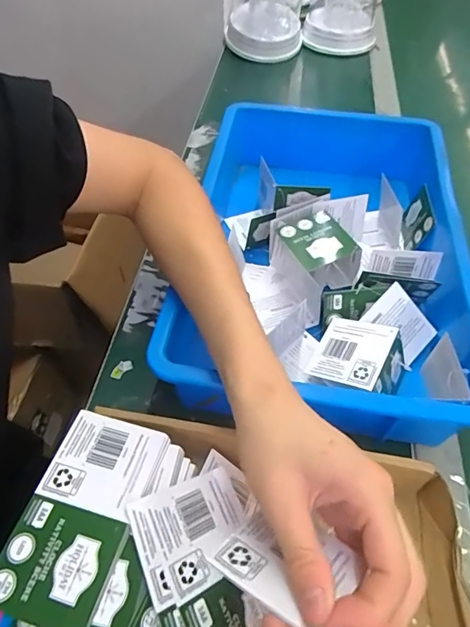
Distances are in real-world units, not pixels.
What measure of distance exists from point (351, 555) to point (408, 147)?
0.496 m

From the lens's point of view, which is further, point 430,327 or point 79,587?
point 430,327

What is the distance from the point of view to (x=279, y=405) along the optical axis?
0.271 metres

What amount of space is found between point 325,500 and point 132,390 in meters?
0.240

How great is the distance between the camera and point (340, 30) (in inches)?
33.74

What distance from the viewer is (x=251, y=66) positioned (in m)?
0.857

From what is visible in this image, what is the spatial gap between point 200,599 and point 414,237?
42.7 cm

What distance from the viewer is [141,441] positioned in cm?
33.4

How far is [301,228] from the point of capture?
1.549ft

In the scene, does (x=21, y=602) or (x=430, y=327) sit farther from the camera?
(x=430, y=327)

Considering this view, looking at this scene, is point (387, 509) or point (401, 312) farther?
point (401, 312)

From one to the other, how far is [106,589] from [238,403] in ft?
0.454

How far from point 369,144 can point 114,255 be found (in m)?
0.553

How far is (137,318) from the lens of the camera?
48.7cm

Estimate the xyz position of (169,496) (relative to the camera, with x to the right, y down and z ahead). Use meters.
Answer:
(-0.045, 0.126, 0.317)

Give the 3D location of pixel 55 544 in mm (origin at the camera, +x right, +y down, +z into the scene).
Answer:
(-113, 145, 291)

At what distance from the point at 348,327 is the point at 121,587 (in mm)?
272

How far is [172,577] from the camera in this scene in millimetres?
292

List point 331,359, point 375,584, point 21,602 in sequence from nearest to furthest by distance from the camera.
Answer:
point 375,584 < point 21,602 < point 331,359

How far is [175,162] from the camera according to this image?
402 mm

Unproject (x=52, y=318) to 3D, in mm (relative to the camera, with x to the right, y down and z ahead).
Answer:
(-363, 9, 894)

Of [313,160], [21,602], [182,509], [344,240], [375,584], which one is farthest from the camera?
[313,160]

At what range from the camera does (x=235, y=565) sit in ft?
0.828
